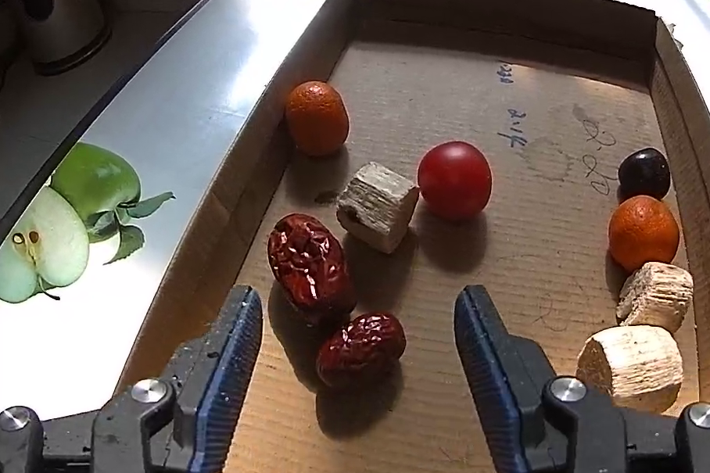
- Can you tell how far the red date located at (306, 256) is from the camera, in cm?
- The camera is 16.3 cm from the red date located at (306, 256).
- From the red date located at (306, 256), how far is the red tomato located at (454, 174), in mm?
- Roughly 64 mm.
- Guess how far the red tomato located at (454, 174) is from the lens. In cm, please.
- 18.2 cm.
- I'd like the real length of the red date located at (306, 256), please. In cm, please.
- 3.9 cm, roughly.
